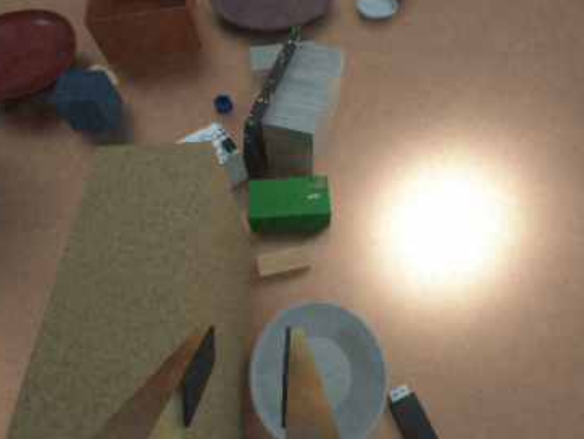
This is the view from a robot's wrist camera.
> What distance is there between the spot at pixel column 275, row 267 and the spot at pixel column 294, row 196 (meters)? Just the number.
0.06
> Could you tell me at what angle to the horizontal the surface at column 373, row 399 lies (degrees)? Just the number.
53
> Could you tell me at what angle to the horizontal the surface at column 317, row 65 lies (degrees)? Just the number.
0
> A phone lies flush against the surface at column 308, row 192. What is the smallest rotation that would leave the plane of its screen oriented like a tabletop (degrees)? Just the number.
0
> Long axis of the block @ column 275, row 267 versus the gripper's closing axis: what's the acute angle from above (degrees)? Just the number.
13
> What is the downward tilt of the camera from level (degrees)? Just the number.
64
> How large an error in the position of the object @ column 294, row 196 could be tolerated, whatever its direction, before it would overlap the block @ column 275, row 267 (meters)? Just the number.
0.02
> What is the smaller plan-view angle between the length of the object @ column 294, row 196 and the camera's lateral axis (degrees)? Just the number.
3
